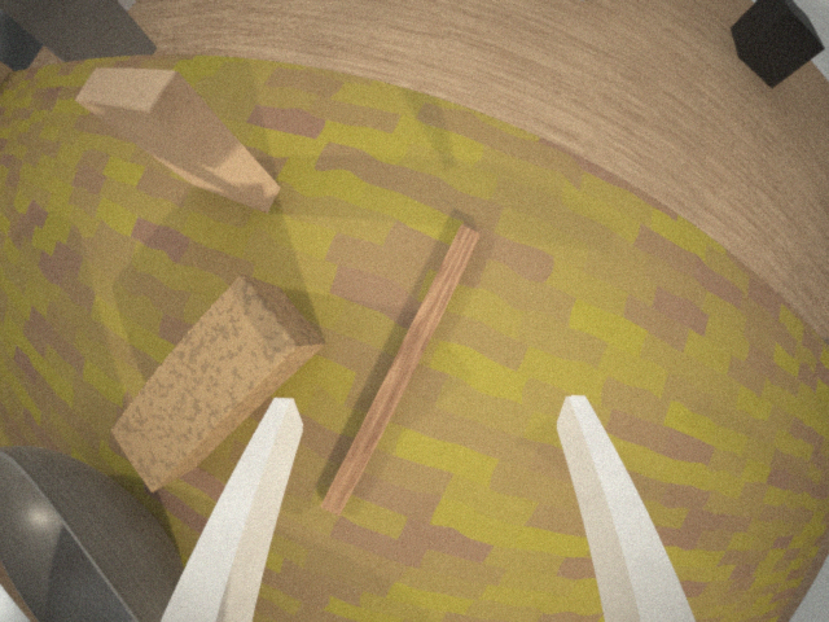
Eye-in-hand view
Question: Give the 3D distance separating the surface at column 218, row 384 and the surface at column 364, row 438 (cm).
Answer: 8.2

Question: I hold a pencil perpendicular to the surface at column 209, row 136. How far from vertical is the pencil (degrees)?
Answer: 90

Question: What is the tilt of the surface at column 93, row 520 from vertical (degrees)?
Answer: 7

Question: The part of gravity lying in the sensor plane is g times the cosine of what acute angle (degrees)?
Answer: 86

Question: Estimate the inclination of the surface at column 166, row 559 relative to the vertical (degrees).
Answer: 31

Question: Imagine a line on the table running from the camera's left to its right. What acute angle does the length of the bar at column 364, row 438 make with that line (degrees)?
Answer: 64

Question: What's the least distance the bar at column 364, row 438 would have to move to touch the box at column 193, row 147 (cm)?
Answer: 10.8

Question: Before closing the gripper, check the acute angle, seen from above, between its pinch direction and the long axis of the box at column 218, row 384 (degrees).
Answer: 41

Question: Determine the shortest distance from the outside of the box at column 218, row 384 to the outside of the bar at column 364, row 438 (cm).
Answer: 3.8

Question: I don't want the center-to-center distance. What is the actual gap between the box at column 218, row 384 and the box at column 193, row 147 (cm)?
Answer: 4.7

